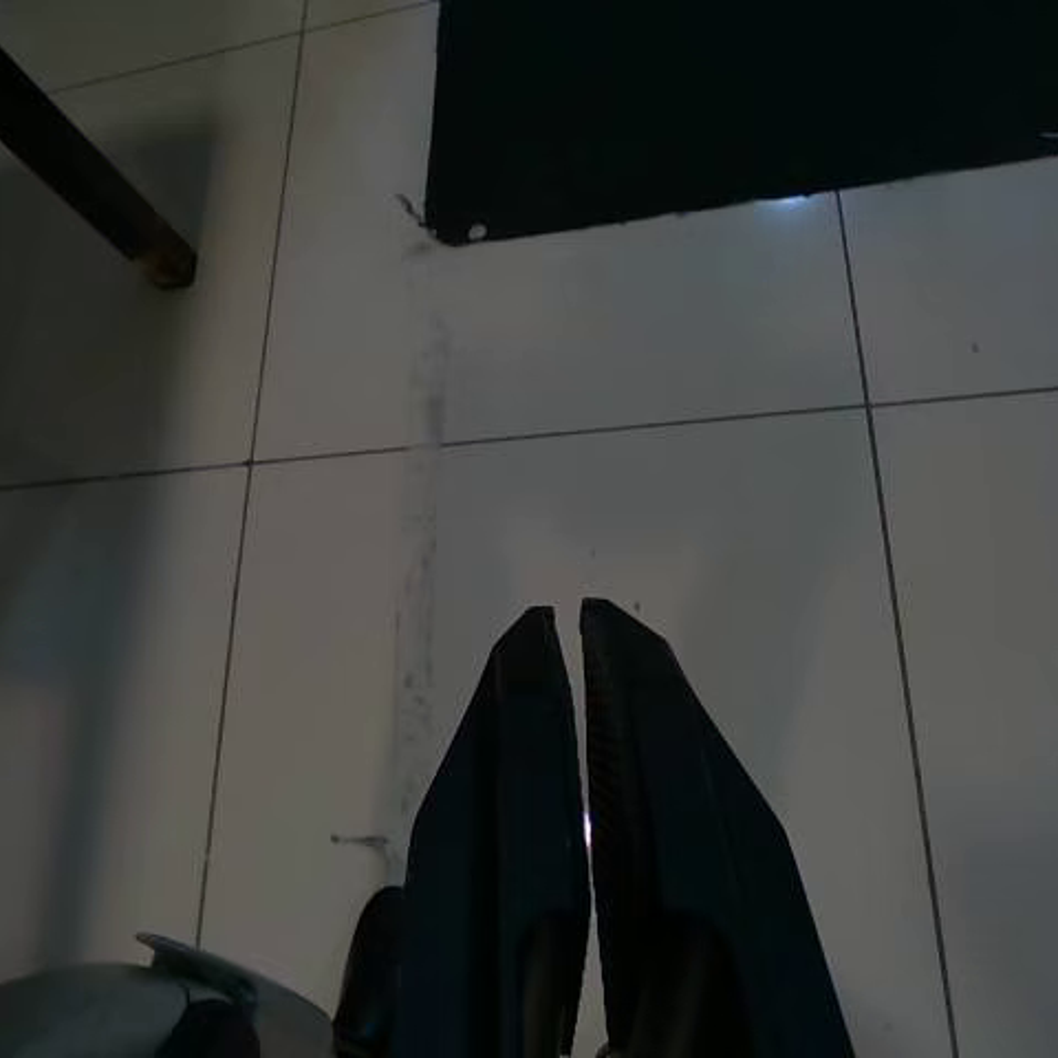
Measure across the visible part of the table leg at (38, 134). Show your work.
Physical span ≈ 5.6 cm
Opposite edges: (17, 157), (61, 110)
Span in pixels = √((61 − 17)² + (157 − 110)²) = 64 px
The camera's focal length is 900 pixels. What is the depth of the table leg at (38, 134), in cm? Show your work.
Depth = focal length × physical span ÷ span in pixels = 900 × 5.6 ÷ 64 = 78.8 cm
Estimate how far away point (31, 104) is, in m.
0.756
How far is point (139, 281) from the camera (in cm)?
97.8
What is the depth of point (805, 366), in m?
0.734
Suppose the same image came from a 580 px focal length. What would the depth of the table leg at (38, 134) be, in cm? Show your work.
Depth = focal length × physical span ÷ span in pixels = 580 × 5.6 ÷ 64 = 50.8 cm
